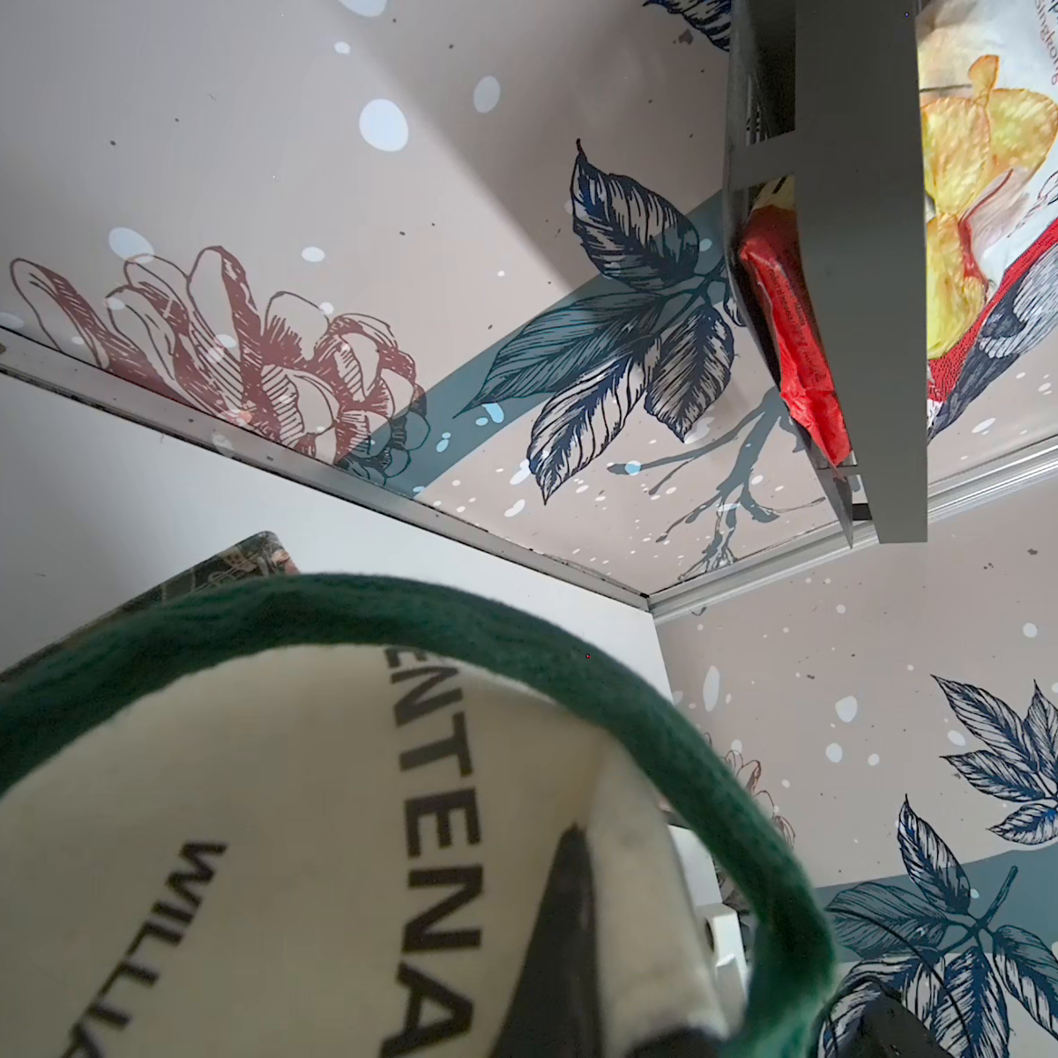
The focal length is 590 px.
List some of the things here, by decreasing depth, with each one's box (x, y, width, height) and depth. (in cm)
red package: [738, 177, 114, 289], 20.0 cm
gray wall shelf: [723, 0, 205, 543], 18.6 cm

